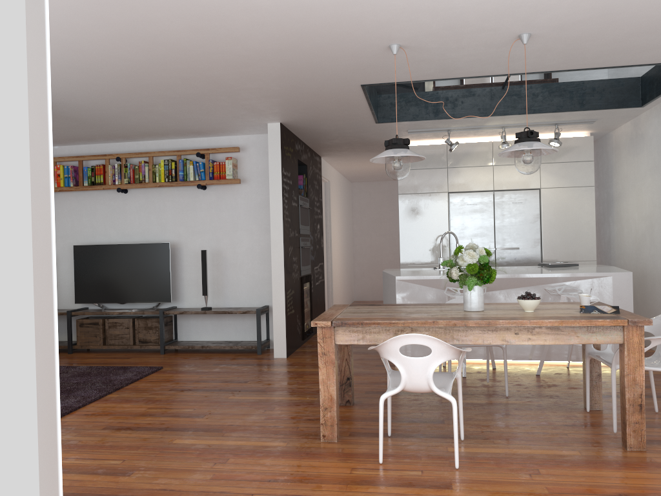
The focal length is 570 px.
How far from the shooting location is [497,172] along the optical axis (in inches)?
284

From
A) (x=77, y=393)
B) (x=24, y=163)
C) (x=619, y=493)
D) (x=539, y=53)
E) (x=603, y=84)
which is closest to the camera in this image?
(x=24, y=163)

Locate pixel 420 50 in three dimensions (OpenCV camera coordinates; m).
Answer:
(0.62, -1.36, 3.93)

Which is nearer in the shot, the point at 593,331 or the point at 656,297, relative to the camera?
the point at 593,331

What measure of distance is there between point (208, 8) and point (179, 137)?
3.75 m

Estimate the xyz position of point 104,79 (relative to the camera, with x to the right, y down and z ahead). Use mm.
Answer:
(-1729, -1294, 4388)

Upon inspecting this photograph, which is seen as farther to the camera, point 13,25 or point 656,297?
point 656,297

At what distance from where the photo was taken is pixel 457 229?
7296 mm

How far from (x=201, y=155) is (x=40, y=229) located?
5.16 m

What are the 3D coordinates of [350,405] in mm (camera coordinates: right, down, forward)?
(150, 1162, 4215)

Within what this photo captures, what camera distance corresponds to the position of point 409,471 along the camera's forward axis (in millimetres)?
2979

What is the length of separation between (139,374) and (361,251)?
725 cm

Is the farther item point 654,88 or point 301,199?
point 301,199

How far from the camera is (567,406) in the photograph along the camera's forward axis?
4053mm

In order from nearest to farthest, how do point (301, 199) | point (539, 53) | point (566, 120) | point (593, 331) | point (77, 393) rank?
point (593, 331), point (539, 53), point (77, 393), point (566, 120), point (301, 199)

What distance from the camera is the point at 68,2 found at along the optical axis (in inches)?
119

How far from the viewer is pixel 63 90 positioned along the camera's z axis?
15.3 feet

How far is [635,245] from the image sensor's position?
21.1 ft

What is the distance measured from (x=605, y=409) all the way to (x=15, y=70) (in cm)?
398

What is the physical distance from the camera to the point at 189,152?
6.67 metres

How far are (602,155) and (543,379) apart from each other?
155 inches

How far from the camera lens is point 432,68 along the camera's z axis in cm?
434

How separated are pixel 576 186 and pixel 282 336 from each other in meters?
4.05
